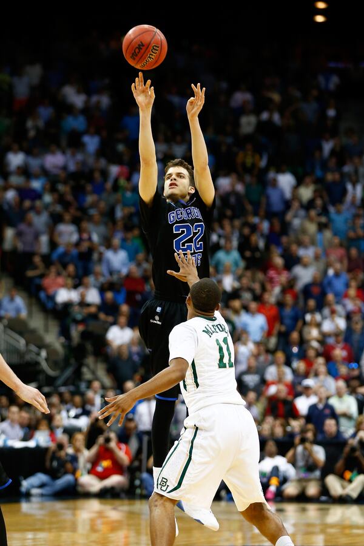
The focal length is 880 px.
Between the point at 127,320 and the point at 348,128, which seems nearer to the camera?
the point at 127,320

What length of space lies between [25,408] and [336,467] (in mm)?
5804

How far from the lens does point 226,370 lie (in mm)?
6348

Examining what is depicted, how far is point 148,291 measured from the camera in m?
18.8

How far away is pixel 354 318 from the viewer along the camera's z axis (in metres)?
17.9

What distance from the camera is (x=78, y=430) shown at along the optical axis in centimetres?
1529

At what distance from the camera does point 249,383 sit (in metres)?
16.4

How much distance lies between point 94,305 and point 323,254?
5782 mm

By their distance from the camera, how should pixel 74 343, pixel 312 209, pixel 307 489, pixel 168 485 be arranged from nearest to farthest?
pixel 168 485
pixel 307 489
pixel 74 343
pixel 312 209

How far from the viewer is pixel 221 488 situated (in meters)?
14.0

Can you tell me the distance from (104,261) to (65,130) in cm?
463

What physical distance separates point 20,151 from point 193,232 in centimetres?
1416

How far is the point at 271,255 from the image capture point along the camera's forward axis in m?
20.0

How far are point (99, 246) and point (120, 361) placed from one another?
3.72 meters

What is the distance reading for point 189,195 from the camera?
794 centimetres

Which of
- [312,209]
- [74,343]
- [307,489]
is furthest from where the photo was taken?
[312,209]

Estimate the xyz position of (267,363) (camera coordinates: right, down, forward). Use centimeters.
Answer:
(166, 174, 1706)

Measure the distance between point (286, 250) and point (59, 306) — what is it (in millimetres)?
5448

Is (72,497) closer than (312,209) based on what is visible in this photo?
Yes

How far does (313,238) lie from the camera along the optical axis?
21.0 meters

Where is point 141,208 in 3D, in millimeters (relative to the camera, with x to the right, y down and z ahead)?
(-355, -564, 7773)

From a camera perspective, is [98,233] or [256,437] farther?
[98,233]

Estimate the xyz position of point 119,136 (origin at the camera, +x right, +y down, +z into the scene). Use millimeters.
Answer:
(-1587, -3477, 22531)
